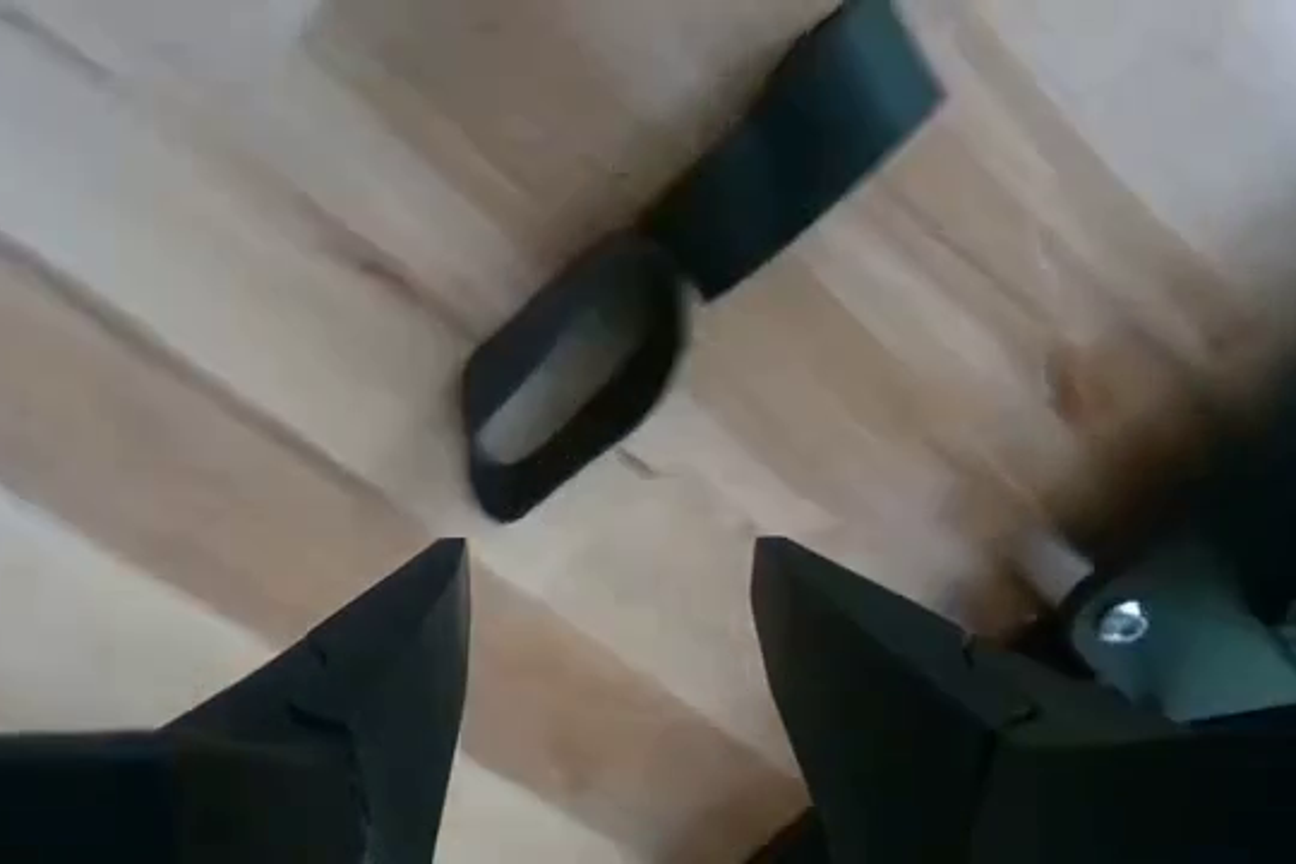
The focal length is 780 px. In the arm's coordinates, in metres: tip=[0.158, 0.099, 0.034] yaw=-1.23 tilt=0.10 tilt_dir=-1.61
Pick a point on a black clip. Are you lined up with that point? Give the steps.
Black clip: at (574, 394)
Where the gripper would land: (592, 454)
Gap right in the image ≈ -0.003 m
Gap up in the image ≈ 0.010 m
Image right, in the arm's axes = (cos(yaw), sin(yaw)) = (cos(-1.23), sin(-1.23)) = (0.334, -0.942)
Image up, in the arm's axes = (-sin(yaw), cos(yaw)) = (0.942, 0.334)
Move = gap right × image right + gap up × image up = -0.003 × (0.334, -0.942) + 0.010 × (0.942, 0.334) = (0.008, 0.006) m
Goal = tip + move = (0.158, 0.099) + (0.008, 0.006) = (0.166, 0.105) m
Distance to move = √(0.008² + 0.006²) = 0.010 m
Lined up (within 0.02 m)? 0.010 < 0.02, so yes
